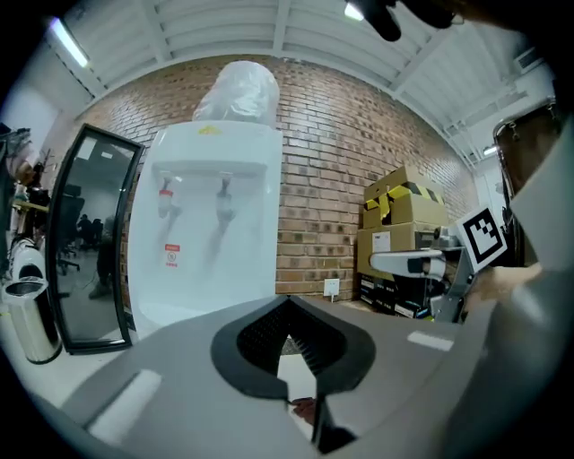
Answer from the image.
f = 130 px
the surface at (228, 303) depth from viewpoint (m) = 0.226
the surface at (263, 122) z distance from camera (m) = 0.335
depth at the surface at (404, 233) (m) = 0.406
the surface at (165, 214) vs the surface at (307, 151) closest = surface at (165, 214)
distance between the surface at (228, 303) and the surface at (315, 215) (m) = 0.563
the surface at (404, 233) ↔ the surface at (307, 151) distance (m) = 0.638
